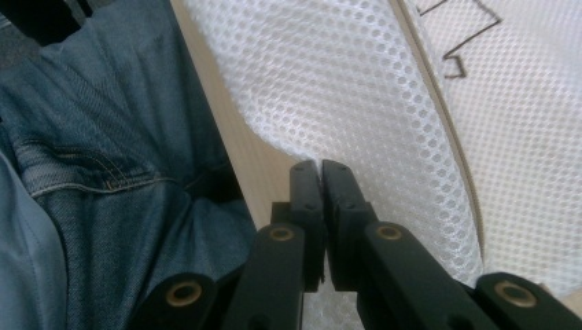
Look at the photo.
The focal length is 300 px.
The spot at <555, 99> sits 16.3 cm from the camera.
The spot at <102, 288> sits 18.2 cm from the camera.
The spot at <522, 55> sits 17.2 cm from the camera.
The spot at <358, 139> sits 10.1 cm from the camera.
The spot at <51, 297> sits 16.4 cm from the camera.
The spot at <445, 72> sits 17.4 cm from the camera.
